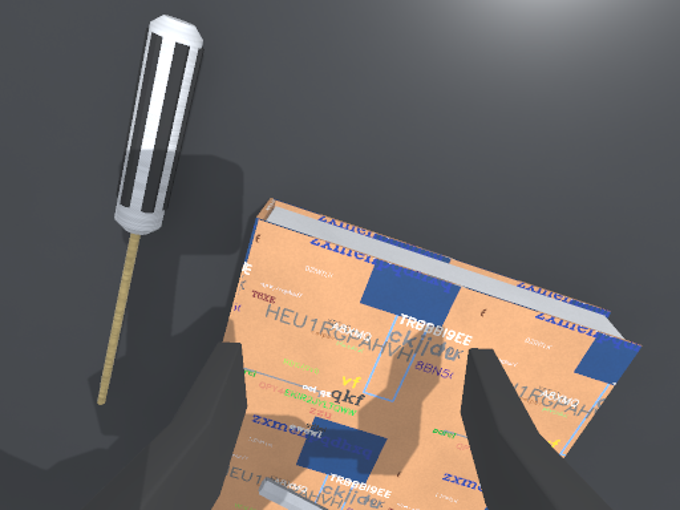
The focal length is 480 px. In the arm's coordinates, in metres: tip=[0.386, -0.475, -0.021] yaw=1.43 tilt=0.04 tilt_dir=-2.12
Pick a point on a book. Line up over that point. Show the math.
Book: pixel (392, 365)
Going straight down, the gripper lands at: (357, 327)
Offset right in the image ≈ 0.012 m
Offset up in the image ≈ -0.014 m
Image right, in the arm's axes = (cos(yaw), sin(yaw)) = (cos(1.43), sin(1.43)) = (0.140, 0.990)
Image up, in the arm's axes = (-sin(yaw), cos(yaw)) = (-0.990, 0.140)
Move = offset right × image right + offset up × image up = 0.012 × (0.140, 0.990) + (-0.014) × (-0.990, 0.140) = (0.016, 0.010) m
Goal = tip + move = (0.386, -0.475) + (0.016, 0.010) = (0.402, -0.465) m
Distance to move = √(0.016² + 0.010²) = 0.019 m
Lined up before the move (within 0.02 m)? 0.019 < 0.02, so yes
